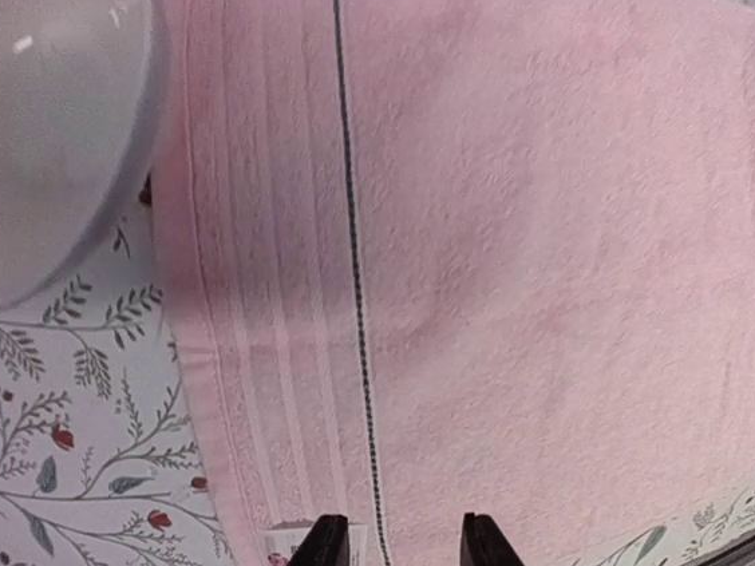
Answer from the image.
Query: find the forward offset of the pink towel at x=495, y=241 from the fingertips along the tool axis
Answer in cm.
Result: 10.5 cm.
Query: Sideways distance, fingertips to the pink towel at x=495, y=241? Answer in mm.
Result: From here, 35 mm to the right.
